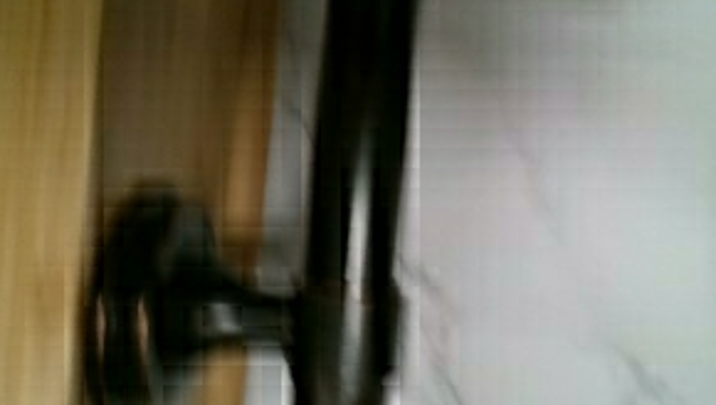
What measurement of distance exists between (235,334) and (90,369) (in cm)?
3.0

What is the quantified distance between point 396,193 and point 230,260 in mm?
88

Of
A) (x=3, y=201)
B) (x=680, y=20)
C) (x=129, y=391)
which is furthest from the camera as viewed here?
(x=680, y=20)

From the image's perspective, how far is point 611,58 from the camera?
241 mm

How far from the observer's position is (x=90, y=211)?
5.13 inches

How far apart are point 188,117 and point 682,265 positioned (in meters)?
0.16

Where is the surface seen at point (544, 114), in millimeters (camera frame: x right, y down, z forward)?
(60, -28, 244)

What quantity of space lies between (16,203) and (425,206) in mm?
145

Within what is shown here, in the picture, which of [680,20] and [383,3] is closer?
[383,3]

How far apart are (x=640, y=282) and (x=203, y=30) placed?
15.3 cm

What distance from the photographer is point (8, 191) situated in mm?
128

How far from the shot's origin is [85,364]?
0.486 ft

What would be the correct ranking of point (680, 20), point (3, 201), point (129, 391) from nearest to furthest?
1. point (3, 201)
2. point (129, 391)
3. point (680, 20)

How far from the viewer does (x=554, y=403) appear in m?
0.24

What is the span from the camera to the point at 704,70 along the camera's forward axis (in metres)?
0.24

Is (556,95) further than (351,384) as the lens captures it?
Yes

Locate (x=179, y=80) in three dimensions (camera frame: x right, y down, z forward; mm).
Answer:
(-43, -29, 181)

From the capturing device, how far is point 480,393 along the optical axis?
0.25 m

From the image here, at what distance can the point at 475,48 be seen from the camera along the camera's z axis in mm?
248

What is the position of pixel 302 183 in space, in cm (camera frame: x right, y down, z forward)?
(-1.9, -0.6, 25.5)

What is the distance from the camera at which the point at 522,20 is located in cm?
24.5

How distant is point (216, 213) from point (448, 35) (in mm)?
95
